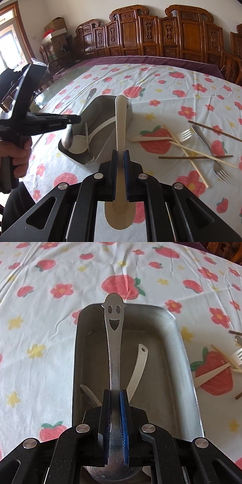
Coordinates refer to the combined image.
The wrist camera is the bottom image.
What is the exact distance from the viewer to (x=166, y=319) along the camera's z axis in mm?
219

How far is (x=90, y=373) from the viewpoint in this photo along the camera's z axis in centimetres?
21.7

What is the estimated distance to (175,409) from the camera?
0.209 metres

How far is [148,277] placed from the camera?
1.096 feet

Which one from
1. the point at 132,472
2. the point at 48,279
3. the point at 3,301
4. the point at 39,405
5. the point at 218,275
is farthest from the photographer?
the point at 218,275

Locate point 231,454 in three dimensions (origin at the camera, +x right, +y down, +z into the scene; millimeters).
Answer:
(160, 135, 184)

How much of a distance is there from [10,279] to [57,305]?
0.163 metres

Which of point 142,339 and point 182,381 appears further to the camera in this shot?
point 142,339

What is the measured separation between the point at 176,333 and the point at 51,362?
168 millimetres

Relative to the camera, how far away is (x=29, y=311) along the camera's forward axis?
25.4 cm

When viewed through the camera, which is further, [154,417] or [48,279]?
[48,279]

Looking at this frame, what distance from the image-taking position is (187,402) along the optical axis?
177 mm

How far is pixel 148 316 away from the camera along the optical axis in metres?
0.227

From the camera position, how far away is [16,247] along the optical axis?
0.370 m

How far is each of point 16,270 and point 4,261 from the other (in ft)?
0.309

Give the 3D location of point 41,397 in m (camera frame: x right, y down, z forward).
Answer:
(-0.099, 0.044, 0.194)

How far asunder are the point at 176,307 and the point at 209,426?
0.707ft
